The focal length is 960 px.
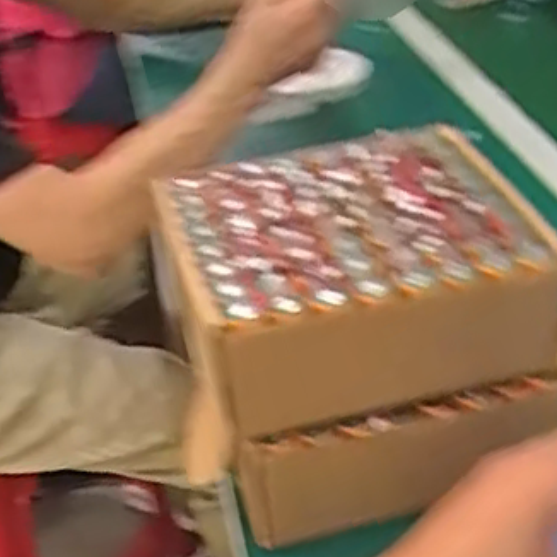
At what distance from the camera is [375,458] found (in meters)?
0.519

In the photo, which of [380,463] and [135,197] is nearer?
[380,463]

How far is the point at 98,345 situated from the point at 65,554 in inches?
23.12

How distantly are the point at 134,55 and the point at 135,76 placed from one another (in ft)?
0.312

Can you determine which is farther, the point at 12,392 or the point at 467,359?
the point at 12,392

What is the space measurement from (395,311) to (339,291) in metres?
0.031

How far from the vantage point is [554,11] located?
4.239 ft

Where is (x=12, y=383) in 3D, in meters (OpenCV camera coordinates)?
(-0.279, 0.111, 1.023)

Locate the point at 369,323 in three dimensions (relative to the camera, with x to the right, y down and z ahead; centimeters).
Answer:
(4.6, 2.3, 48.6)

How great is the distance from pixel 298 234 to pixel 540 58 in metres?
0.935

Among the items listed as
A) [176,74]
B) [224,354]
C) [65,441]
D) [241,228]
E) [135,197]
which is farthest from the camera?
[176,74]

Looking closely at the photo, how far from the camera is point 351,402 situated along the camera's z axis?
513mm

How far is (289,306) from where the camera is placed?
19.20 inches

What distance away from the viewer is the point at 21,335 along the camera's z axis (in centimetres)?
102.2

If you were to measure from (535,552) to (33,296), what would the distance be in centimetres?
91.6

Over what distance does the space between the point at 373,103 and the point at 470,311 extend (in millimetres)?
664

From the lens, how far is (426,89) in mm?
1124

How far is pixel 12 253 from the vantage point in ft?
3.089

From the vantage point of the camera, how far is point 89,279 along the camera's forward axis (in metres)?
1.199

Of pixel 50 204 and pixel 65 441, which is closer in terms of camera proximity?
pixel 50 204

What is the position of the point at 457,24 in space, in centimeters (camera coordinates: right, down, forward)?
(23.6, -33.5, 128.3)

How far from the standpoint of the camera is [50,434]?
1.011 m

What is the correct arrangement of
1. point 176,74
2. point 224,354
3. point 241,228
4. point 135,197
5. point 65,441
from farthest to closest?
point 176,74 → point 65,441 → point 135,197 → point 241,228 → point 224,354
